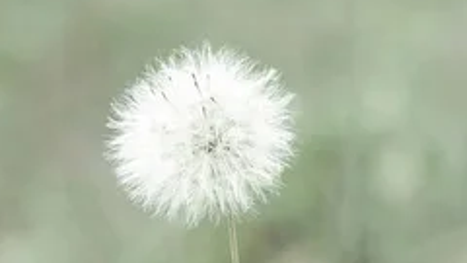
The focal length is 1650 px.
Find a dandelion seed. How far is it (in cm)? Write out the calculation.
Location: (201, 135)
Edges: (115, 172), (292, 98)
Apparent span = sqrt((292 - 115)^2 + (172 - 98)^2) = 192 px
Physical span: about 4.0 cm
Depth = focal length * physical span / apparent span = 1650 * 4.0 / 192 = 34.4 cm
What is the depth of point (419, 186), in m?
0.45
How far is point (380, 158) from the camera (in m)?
0.45
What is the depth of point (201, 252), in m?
0.45
